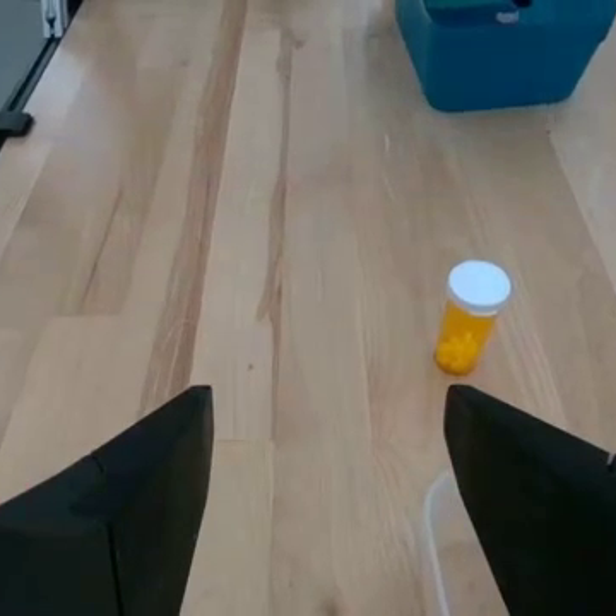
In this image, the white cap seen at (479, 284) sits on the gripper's right.
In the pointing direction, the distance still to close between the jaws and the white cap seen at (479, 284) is 13.3 cm.
